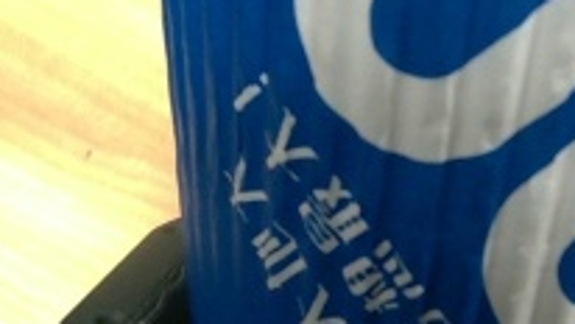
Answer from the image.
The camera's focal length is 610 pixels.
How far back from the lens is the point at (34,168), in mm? 217
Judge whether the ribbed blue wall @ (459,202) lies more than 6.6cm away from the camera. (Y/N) N
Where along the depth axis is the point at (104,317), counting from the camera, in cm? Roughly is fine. 7
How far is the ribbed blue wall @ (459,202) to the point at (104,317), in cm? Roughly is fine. 5
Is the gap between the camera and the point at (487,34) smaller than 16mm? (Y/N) N
